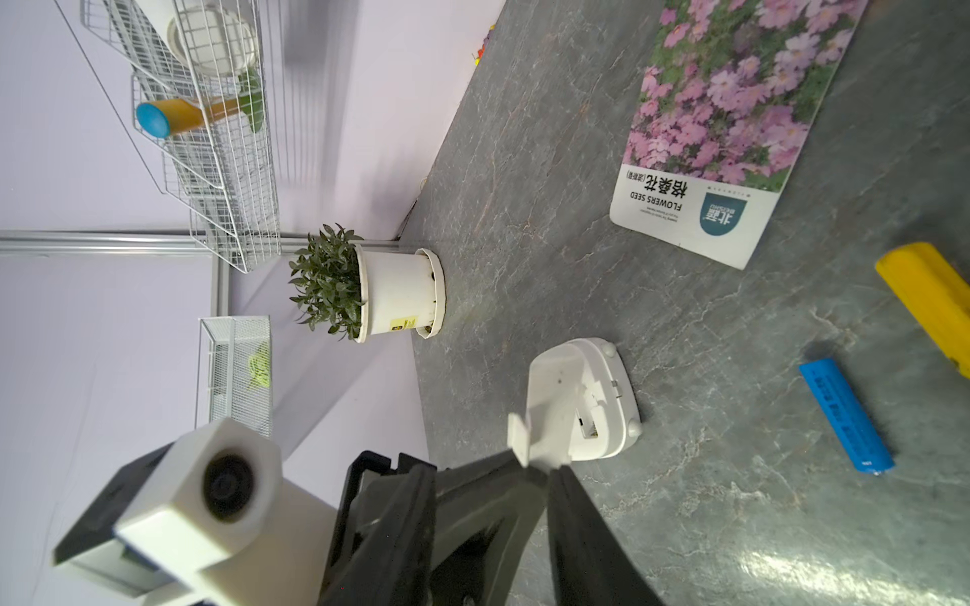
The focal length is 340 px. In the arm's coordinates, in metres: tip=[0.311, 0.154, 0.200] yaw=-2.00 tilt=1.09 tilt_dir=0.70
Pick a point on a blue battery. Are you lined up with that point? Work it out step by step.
Blue battery: at (844, 414)
Spot straight below the gripper: (787, 381)
Error right in the picture: about 0.026 m
Error up in the picture: about -0.007 m
Picture right, in the arm's axes = (cos(yaw), sin(yaw)) = (cos(-2.00), sin(-2.00)) = (-0.416, -0.909)
Picture up, in the arm's axes = (-sin(yaw), cos(yaw)) = (0.909, -0.416)
Move = error right * picture right + error up * picture up = 0.026 * (-0.416, -0.909) + (-0.007) * (0.909, -0.416) = (-0.017, -0.021) m
New position = tip + move = (0.311, 0.154) + (-0.017, -0.021) = (0.294, 0.133) m
Distance to move = sqrt((-0.017)^2 + (-0.021)^2) = 0.027 m
Lined up (within 0.02 m)? 0.027 >= 0.02, so no
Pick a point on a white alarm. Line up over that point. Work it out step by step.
White alarm: at (604, 399)
Spot straight below the gripper: (787, 381)
Error right in the picture: about -0.097 m
Error up in the picture: about -0.036 m
Picture right, in the arm's axes = (cos(yaw), sin(yaw)) = (cos(-2.00), sin(-2.00)) = (-0.416, -0.909)
Picture up, in the arm's axes = (-sin(yaw), cos(yaw)) = (0.909, -0.416)
Move = error right * picture right + error up * picture up = -0.097 * (-0.416, -0.909) + (-0.036) * (0.909, -0.416) = (0.008, 0.103) m
New position = tip + move = (0.311, 0.154) + (0.008, 0.103) = (0.319, 0.257) m
Distance to move = sqrt(0.008^2 + 0.103^2) = 0.103 m
Already lined up (within 0.02 m)? 0.103 >= 0.02, so no
